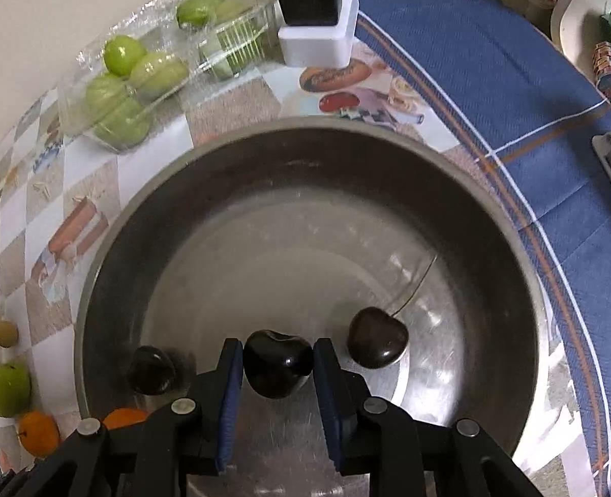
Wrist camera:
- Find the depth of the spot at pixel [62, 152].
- 23.1 cm
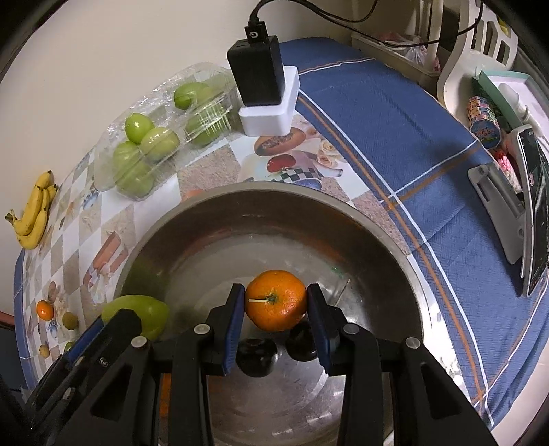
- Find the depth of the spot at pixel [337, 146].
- 18.0 cm
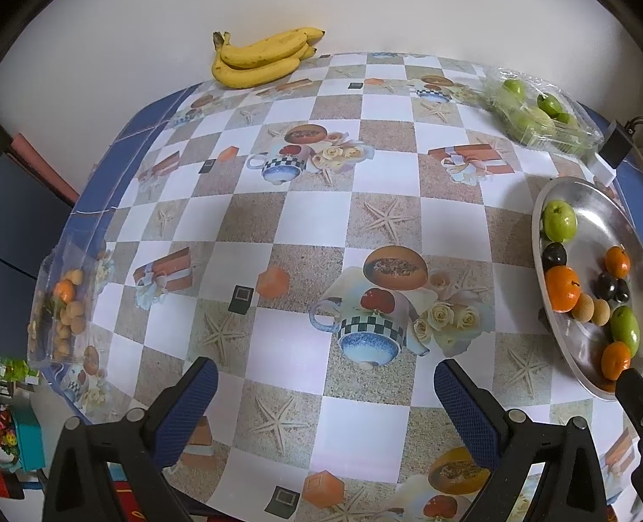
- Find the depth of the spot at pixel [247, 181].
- 28.2 cm
